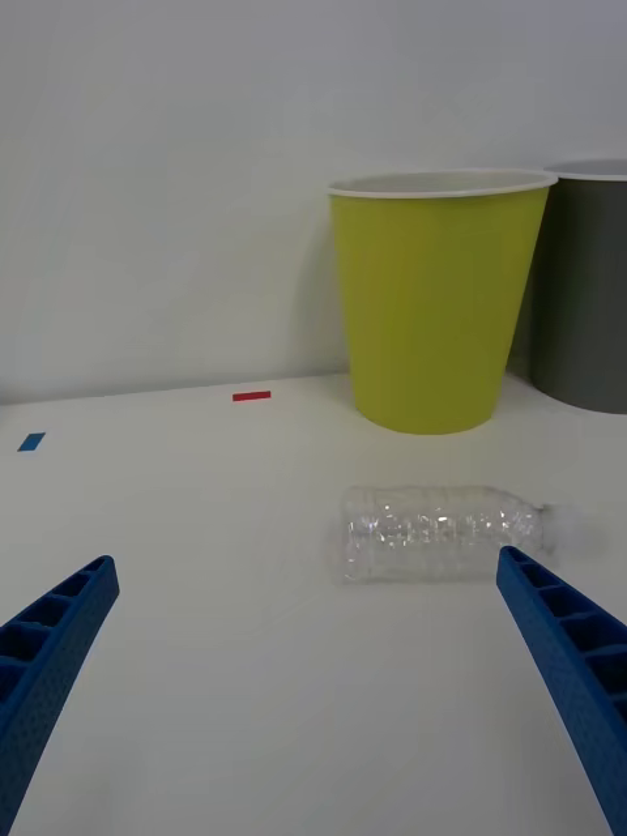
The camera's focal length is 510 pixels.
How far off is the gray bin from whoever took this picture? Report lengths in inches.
about 19 inches

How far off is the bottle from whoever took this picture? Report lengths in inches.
about 13 inches

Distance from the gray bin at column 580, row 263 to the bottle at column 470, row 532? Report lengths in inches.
about 12 inches

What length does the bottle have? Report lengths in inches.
about 6 inches

